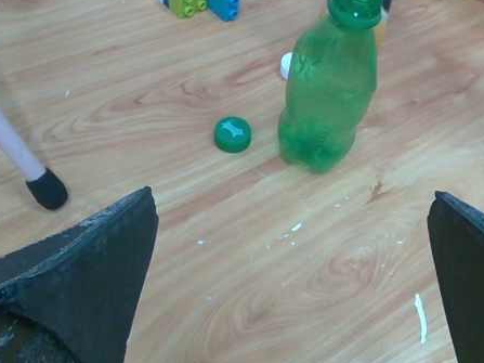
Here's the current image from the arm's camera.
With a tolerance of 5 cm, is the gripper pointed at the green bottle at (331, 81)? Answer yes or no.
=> no
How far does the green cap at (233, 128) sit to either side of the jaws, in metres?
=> left by 0.050
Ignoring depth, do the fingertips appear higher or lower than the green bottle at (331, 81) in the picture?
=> lower
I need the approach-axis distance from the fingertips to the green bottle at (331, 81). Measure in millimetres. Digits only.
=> 135
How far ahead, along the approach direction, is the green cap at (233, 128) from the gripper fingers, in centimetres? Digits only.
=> 16.4
